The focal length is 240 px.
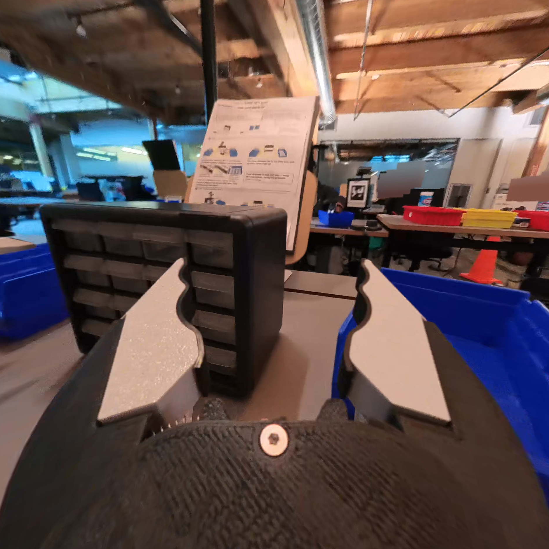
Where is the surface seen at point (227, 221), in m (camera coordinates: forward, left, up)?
(0.212, 0.043, 0.047)

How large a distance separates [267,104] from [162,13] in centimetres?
395.2

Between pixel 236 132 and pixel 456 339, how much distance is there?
688 millimetres

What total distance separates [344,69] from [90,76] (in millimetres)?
4964

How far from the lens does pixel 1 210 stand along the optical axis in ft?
8.603

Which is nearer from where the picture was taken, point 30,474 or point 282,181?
point 30,474

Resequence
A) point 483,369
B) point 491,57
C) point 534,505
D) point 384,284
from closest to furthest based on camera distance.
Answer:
point 534,505
point 384,284
point 483,369
point 491,57

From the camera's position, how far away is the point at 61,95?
478.0 cm

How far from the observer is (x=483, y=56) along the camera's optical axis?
383.3cm

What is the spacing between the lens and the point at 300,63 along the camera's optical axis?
3693mm

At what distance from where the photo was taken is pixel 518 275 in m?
3.112

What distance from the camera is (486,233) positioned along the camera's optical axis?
4.845 ft

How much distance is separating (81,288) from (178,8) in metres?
5.014

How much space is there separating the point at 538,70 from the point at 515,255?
345.8 centimetres

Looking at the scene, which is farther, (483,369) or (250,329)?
(483,369)

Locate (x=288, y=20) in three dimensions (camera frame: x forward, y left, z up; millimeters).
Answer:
(2848, -163, 3031)

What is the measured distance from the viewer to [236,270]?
0.225 m

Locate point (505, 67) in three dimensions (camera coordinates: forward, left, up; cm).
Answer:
(416.8, -404.5, 361.3)

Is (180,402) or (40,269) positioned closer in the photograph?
(180,402)

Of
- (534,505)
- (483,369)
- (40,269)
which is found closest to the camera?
(534,505)

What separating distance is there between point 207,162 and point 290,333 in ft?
1.642

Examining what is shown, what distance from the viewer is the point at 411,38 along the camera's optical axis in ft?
12.958

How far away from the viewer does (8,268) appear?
49.8 centimetres
